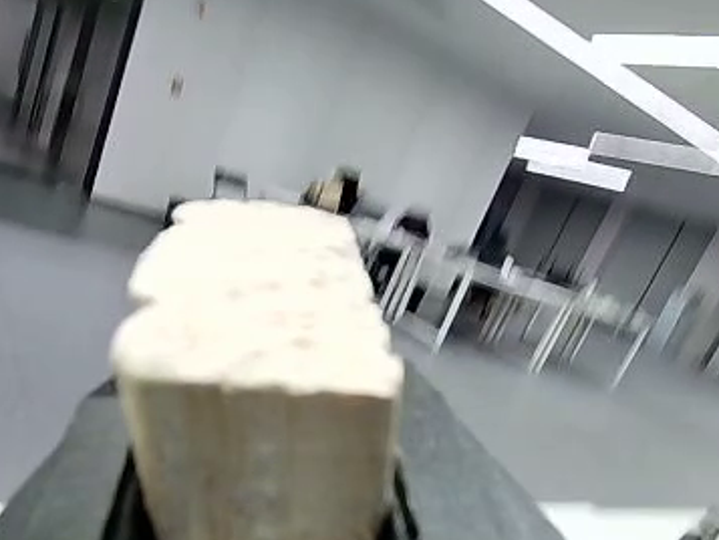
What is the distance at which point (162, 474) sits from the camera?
0.054 metres

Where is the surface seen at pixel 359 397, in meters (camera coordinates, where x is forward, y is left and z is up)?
(0.053, 0.000, -0.011)

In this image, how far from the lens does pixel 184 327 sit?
2.22 inches

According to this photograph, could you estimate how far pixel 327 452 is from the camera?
0.179 feet

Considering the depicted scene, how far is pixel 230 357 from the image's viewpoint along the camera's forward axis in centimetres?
5.3

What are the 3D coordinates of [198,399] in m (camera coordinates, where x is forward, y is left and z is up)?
(0.052, 0.014, -0.011)

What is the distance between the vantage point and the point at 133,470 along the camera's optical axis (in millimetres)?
60

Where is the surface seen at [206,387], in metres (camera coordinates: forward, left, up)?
(0.051, 0.013, -0.010)

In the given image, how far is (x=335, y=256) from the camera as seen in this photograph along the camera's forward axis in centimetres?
7.3

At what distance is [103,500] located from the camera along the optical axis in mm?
56

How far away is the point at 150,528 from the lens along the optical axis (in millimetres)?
58

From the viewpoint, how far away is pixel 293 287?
0.214 ft
